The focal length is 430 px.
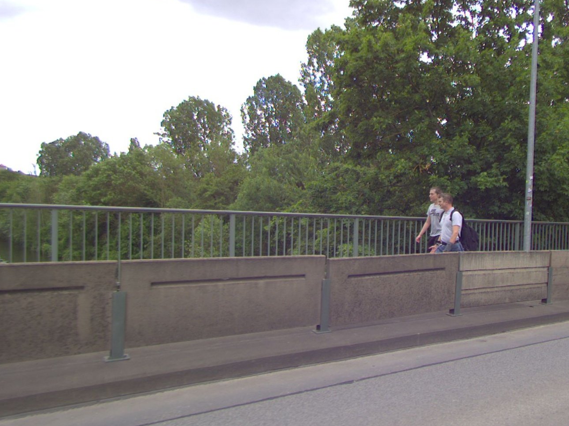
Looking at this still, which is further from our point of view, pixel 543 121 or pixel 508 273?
pixel 543 121

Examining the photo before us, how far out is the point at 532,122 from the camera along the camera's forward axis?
11095 mm

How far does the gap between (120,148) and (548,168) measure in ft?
212

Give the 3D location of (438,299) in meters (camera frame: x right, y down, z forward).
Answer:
(2.07, 1.12, 5.66)

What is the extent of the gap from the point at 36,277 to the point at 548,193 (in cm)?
1174

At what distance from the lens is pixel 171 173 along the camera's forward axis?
63.3 metres

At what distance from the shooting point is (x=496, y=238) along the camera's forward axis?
11.6m

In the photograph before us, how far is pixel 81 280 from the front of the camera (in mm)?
3738

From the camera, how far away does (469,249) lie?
5.91 m

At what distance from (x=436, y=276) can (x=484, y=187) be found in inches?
253

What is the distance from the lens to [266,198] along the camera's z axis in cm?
3619

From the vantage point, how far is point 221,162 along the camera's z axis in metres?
50.8

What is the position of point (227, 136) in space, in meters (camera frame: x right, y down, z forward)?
(-6.45, -8.36, 50.24)

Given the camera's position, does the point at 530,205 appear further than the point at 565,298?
Yes

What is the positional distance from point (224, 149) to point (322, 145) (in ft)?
50.4

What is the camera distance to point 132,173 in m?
64.6

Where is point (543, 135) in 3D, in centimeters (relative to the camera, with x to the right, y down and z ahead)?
(642, -186, 1032)

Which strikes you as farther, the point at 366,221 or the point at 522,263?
the point at 366,221

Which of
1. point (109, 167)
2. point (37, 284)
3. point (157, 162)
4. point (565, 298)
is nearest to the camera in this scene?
point (37, 284)

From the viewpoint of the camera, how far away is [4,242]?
579 cm

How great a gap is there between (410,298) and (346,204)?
25.1 ft

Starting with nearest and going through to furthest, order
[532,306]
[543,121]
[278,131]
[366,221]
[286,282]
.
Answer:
[286,282]
[532,306]
[543,121]
[366,221]
[278,131]

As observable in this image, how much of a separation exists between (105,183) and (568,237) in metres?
72.2
